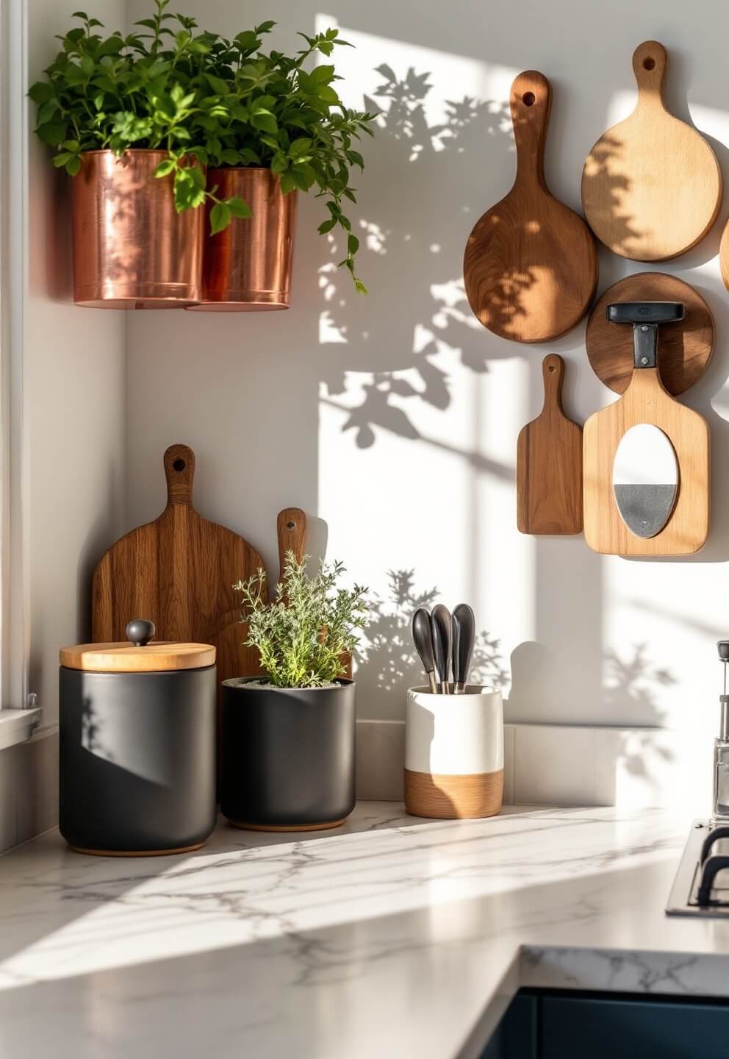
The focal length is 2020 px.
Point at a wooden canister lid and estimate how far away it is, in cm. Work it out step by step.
Position in the image: (137, 657)
Edges: (60, 657), (214, 656)
Size in pixels = √((214 − 60)² + (657 − 656)²) = 154 px
True size ≈ 13.9 cm
Distance from the camera = focal length × true size / size in pixels = 2020 × 13.9 / 154 = 182.3 cm
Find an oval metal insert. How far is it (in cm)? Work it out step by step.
Position in the image: (645, 479)
Edges: (644, 423), (645, 537)
Size in pixels = √((645 − 644)² + (537 − 423)²) = 114 px
True size ≈ 11.3 cm
Distance from the camera = focal length × true size / size in pixels = 2020 × 11.3 / 114 = 200.2 cm
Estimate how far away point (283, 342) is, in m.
2.124
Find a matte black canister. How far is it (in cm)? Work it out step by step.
Position in the image: (137, 745)
Edges: (134, 854), (142, 622)
Size in pixels = √((142 − 134)² + (854 − 622)²) = 232 px
True size ≈ 21.1 cm
Distance from the camera = focal length × true size / size in pixels = 2020 × 21.1 / 232 = 183.7 cm
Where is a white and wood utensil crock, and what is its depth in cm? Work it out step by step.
Position in the image: (454, 753)
Edges: (452, 818), (456, 695)
Size in pixels = √((456 − 452)² + (818 − 695)²) = 123 px
True size ≈ 12.2 cm
Distance from the camera = focal length × true size / size in pixels = 2020 × 12.2 / 123 = 200.4 cm
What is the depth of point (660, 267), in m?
2.036
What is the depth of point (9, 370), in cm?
188.1
